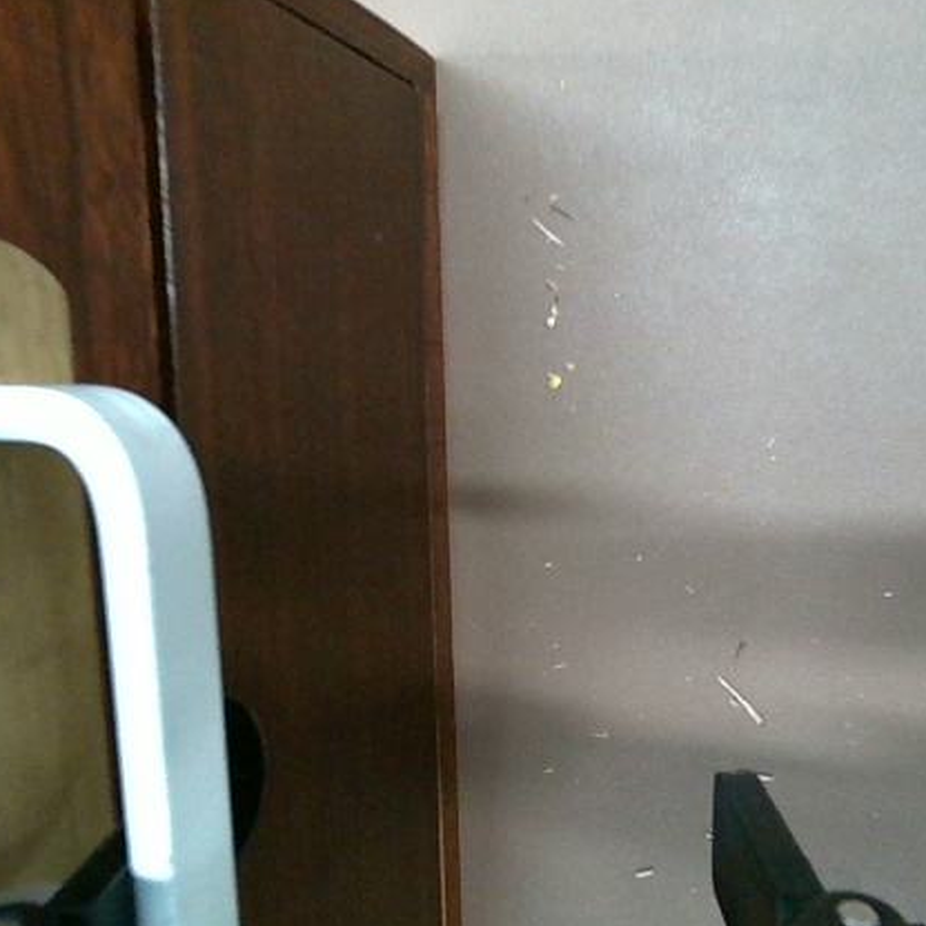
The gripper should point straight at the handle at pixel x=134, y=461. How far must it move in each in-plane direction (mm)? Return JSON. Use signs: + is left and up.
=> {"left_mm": 38, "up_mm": 69}
